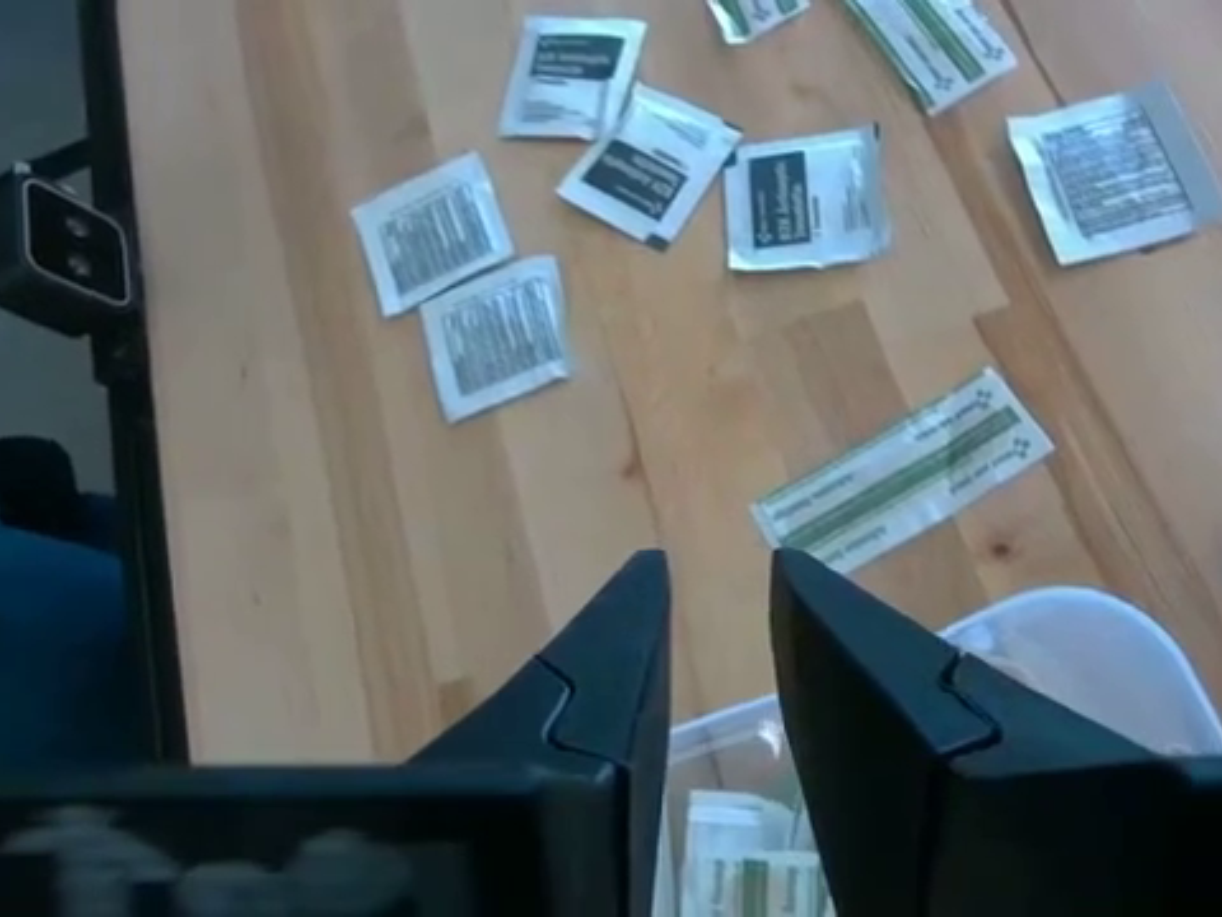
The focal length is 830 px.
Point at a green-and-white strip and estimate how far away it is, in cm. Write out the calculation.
Pixel: (971, 441)
Edge pixels: (877, 436), (929, 526)
Span in pixels = sqrt((929 - 877)**2 + (526 - 436)**2) = 104 px
Physical span ~ 3.3 cm
Depth = focal length * physical span / span in pixels = 830 * 3.3 / 104 = 26.3 cm
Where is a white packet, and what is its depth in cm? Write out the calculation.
Pixel: (642, 177)
Edge pixels: (609, 223), (688, 104)
Span in pixels = sqrt((688 - 609)**2 + (223 - 104)**2) = 143 px
Physical span ~ 5.5 cm
Depth = focal length * physical span / span in pixels = 830 * 5.5 / 143 = 31.9 cm
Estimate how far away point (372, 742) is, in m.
0.277
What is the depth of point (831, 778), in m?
0.084
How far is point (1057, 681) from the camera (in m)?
0.237
